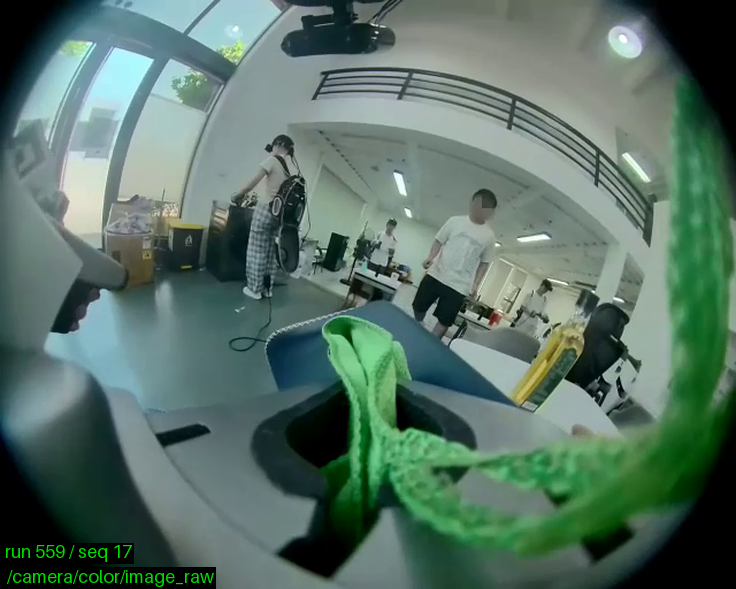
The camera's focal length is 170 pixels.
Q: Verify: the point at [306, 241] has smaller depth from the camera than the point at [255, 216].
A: no
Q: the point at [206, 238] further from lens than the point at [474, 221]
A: yes
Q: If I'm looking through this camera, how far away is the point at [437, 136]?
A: 1.49 m
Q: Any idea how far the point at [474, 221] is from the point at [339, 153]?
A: 3.54 m
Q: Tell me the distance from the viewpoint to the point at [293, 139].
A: 2.24 m
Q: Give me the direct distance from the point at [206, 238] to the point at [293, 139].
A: 2.16 m
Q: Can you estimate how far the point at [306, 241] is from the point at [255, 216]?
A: 1.94 m
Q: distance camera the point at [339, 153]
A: 3.27 m
